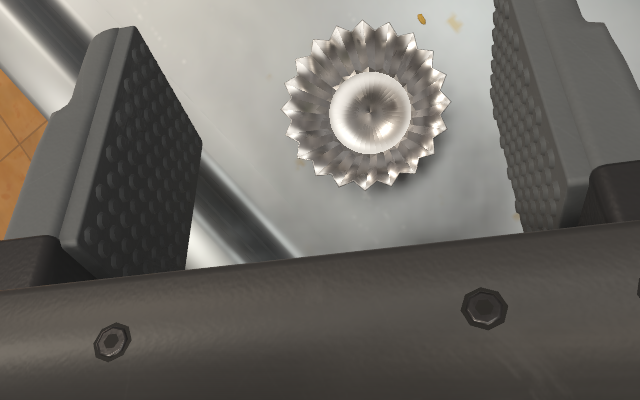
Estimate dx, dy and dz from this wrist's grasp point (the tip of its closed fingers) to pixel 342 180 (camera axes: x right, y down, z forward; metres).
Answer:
(0.006, 0.024, 0.050)

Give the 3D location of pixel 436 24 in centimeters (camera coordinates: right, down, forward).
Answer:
(3.7, -5.6, 18.7)

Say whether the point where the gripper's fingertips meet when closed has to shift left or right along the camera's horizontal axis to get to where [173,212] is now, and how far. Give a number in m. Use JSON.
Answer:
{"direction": "left", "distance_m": 0.033}

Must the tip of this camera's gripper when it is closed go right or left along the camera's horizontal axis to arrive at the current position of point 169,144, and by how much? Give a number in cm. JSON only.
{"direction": "left", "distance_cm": 3.4}

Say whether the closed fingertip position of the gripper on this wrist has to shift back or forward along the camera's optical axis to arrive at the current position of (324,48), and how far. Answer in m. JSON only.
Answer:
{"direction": "forward", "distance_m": 0.051}

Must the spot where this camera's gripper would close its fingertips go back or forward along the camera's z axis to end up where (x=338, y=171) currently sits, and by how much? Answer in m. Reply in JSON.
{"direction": "forward", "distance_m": 0.052}

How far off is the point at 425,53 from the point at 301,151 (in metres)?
0.047

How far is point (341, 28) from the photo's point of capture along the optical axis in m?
0.175

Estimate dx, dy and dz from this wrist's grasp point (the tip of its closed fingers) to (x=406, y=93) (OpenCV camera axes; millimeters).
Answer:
(27, -5, 60)

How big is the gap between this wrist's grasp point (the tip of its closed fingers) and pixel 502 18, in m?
0.038

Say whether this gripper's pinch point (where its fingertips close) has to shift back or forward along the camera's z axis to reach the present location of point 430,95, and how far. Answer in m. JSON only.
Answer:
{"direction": "forward", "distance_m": 0.048}

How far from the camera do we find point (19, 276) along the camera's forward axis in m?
0.085

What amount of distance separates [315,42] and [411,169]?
0.048 metres

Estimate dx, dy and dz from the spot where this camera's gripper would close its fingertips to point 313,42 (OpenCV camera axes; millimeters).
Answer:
(-3, -18, 48)

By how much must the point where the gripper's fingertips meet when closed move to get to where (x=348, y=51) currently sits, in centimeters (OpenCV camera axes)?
(0.8, -1.7, 5.5)

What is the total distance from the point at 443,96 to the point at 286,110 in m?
0.047

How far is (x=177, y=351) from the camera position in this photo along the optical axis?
0.067 meters

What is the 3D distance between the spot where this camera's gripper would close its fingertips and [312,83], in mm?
56

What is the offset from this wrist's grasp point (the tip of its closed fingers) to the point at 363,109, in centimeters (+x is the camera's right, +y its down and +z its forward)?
(1.3, 0.0, 6.3)

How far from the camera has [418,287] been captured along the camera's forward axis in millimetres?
65
